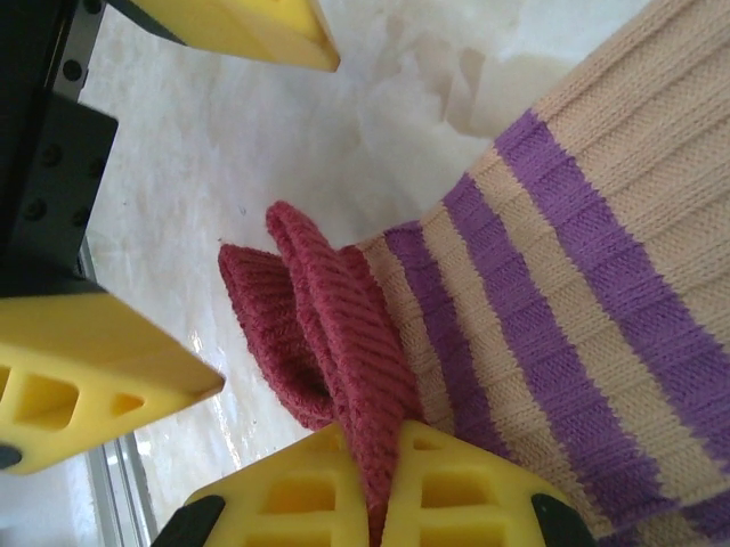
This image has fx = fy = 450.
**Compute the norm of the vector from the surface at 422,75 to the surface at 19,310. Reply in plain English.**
A string stretched from the surface at 422,75 to the surface at 19,310 would measure 125 mm.

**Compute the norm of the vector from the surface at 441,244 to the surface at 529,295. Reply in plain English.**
A string stretched from the surface at 441,244 to the surface at 529,295 would measure 28 mm.

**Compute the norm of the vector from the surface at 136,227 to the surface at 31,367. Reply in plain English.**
A string stretched from the surface at 136,227 to the surface at 31,367 would measure 237 mm.

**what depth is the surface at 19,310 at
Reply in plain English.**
The z-distance from the camera to the surface at 19,310 is 102 mm.

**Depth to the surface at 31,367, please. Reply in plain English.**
The photo places the surface at 31,367 at a depth of 86 mm.

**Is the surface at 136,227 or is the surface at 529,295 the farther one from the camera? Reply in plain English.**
Depth comparison of the surface at 136,227 and the surface at 529,295: the farther is the surface at 136,227.

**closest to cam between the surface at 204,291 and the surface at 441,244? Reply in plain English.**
Comparing the surface at 204,291 with the surface at 441,244, the nearer to the camera is the surface at 441,244.

